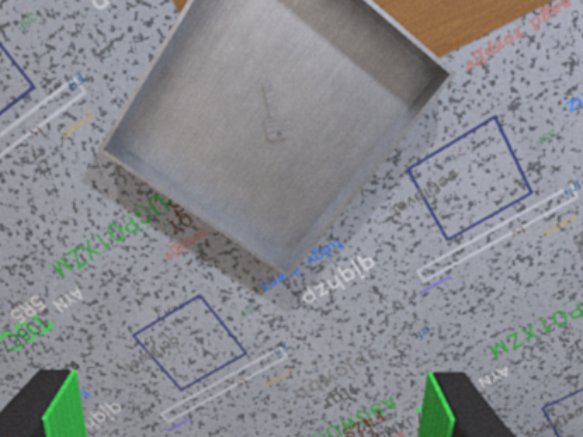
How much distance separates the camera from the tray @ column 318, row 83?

39.9 cm, roughly.

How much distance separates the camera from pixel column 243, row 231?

43.1 cm, roughly.

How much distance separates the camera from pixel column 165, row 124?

40.6 cm, roughly.

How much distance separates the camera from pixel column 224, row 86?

39.8 cm, roughly.

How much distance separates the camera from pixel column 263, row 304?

46.8 cm, roughly.

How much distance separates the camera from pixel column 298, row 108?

40.5 cm, roughly.

